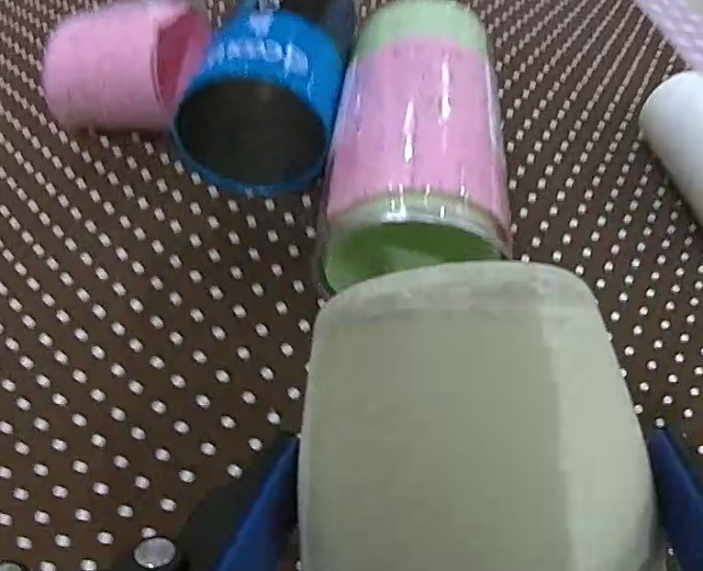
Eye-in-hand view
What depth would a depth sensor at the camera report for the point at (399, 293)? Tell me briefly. Looks like 9.9 cm.
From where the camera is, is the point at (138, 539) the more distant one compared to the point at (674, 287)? No
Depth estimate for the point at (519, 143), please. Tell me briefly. Looks like 25.9 cm.
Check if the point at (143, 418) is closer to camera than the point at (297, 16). Yes
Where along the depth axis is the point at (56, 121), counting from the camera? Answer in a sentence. That's 24.5 cm.
